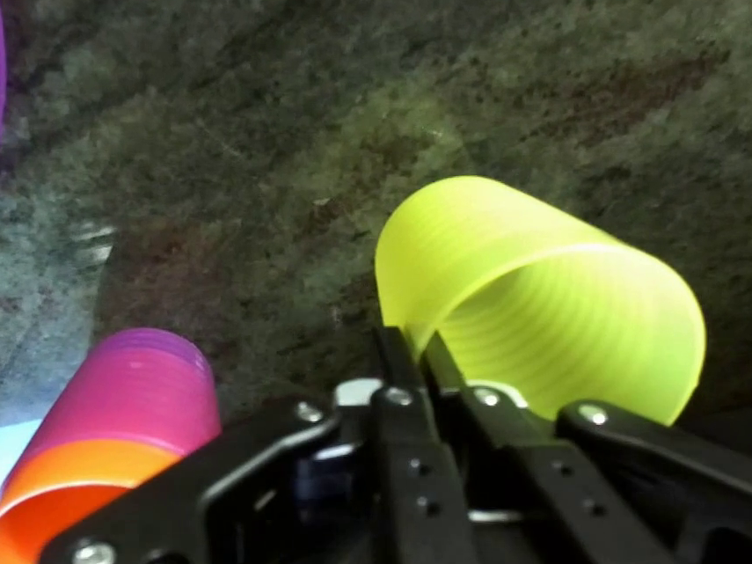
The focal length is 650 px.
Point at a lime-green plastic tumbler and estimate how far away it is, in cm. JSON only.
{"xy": [563, 313], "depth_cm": 21.1}
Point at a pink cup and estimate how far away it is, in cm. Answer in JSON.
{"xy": [141, 395], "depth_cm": 21.9}
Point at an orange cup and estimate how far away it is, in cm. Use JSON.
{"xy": [78, 474], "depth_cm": 17.7}
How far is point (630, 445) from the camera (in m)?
0.111
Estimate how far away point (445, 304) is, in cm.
15.2
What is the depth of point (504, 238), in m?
0.155
